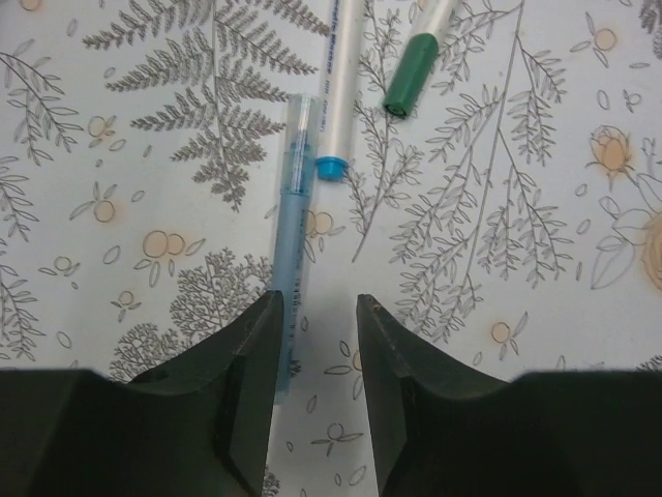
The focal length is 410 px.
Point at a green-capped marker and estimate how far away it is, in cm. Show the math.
Position in the image: (432, 23)
Edge pixels: (405, 49), (434, 61)
Size in the image = √((434 − 405)² + (61 − 49)²) = 31 px
Real size ≈ 1.2 cm
Distance = focal length × real size / size in the image = 410 × 1.2 / 31 = 15.9 cm
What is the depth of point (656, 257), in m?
0.17
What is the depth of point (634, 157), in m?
0.17
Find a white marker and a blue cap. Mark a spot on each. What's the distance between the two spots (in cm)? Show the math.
White marker: at (341, 67), depth ≈ 15.4 cm
Blue cap: at (332, 168), depth ≈ 15.5 cm
Difference in the image plane ≈ 3.8 cm
Depth difference = 15.5 − 15.4 = 0.1 cm
Straight-line distance = √(difference in the image plane² + depth difference²) = √(3.8² + 0.1²) = 3.8 cm
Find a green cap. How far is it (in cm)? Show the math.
Position in the image: (419, 57)
Edge pixels: (394, 115), (429, 34)
Size in the image = √((429 − 394)² + (115 − 34)²) = 88 px
Real size ≈ 3.2 cm
Distance = focal length × real size / size in the image = 410 × 3.2 / 88 = 14.9 cm
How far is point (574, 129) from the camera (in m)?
0.17
